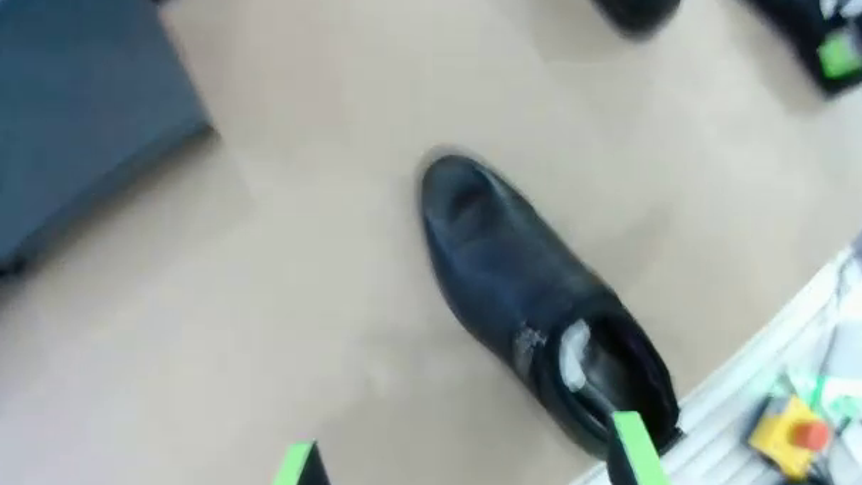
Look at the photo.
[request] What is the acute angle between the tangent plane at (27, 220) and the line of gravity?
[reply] roughly 77°
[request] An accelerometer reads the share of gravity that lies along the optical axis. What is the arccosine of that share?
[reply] roughly 15°
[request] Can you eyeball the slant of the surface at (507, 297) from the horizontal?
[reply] roughly 45°
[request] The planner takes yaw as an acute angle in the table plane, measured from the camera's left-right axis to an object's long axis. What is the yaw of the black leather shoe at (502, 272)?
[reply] roughly 54°
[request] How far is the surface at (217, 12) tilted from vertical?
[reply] roughly 90°
